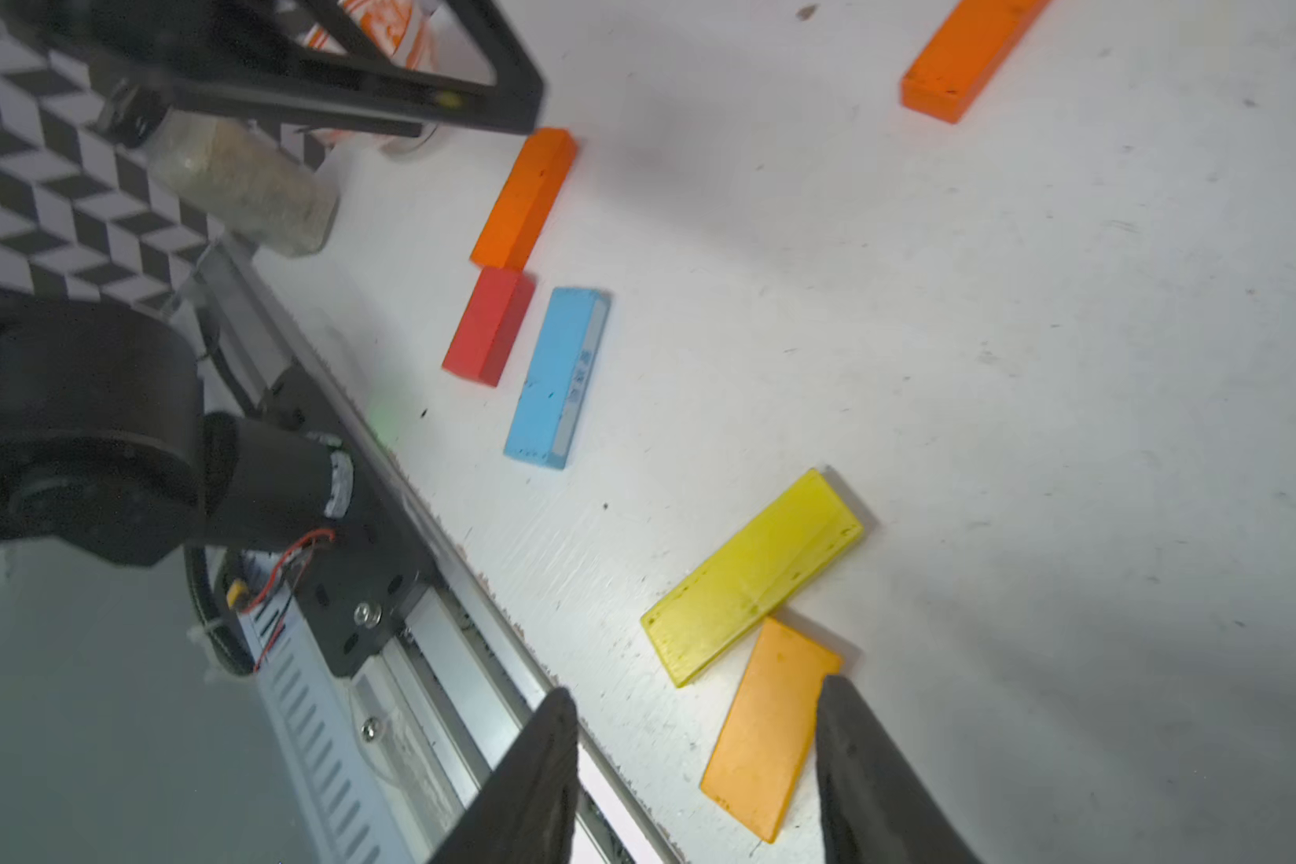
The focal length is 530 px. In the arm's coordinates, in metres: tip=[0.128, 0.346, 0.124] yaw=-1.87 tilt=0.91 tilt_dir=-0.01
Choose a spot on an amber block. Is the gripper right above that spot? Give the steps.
Amber block: pixel (770, 726)
Where the gripper would land: (772, 683)
Gap right in the picture ≈ -0.002 m
Gap up in the picture ≈ -0.011 m
Picture right, in the arm's axes = (cos(yaw), sin(yaw)) = (cos(-1.87), sin(-1.87)) = (-0.295, -0.956)
Picture up, in the arm's axes = (-sin(yaw), cos(yaw)) = (0.956, -0.295)
Move = gap right × picture right + gap up × picture up = -0.002 × (-0.295, -0.956) + (-0.011) × (0.956, -0.295) = (-0.010, 0.005) m
Target = tip + move = (0.128, 0.346) + (-0.010, 0.005) = (0.118, 0.351) m
Distance to move = √((-0.010)² + 0.005²) = 0.011 m
Lined up (within 0.02 m)? 0.011 < 0.02, so yes
